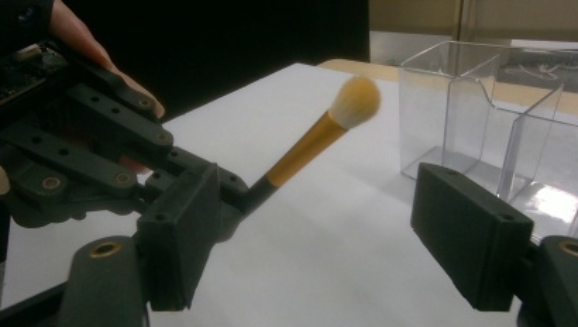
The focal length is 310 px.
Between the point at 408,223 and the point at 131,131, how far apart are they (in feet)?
0.648

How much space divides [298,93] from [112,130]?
373 mm

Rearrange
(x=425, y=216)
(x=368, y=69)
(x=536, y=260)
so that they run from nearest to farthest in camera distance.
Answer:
1. (x=536, y=260)
2. (x=425, y=216)
3. (x=368, y=69)

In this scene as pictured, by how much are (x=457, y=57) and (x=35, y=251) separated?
42.1cm

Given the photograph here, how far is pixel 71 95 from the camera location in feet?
0.427

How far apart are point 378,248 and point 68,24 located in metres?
0.220

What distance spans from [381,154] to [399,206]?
77 mm

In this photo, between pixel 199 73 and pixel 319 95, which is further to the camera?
pixel 199 73

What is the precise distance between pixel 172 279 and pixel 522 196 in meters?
0.216

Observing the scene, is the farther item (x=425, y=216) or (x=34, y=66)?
(x=34, y=66)

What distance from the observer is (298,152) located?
0.098m

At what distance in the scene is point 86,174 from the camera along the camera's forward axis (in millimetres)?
111

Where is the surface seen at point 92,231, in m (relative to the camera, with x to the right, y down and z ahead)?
(-0.196, 0.068, 0.304)

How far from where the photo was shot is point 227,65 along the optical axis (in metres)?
1.001

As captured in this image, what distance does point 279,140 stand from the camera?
0.378 meters

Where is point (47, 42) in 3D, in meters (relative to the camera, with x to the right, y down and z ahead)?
(-0.107, -0.053, 0.134)

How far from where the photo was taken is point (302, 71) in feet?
1.850

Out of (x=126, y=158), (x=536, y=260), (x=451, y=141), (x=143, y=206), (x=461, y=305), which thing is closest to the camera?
(x=536, y=260)

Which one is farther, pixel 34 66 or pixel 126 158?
pixel 126 158

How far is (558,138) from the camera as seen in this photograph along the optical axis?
0.161 metres

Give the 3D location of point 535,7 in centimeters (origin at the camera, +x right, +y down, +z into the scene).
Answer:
(99.4, -63.0, 122.9)

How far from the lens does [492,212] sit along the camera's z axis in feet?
0.219

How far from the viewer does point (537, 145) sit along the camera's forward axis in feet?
0.561
